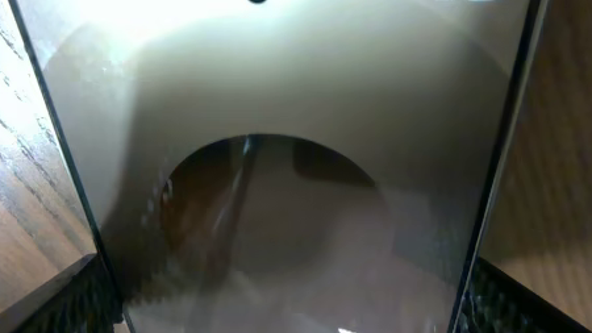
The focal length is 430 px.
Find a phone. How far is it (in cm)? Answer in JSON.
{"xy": [283, 87], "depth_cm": 6.8}
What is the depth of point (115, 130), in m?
0.074
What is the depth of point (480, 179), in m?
0.073
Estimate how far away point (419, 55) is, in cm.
6.4
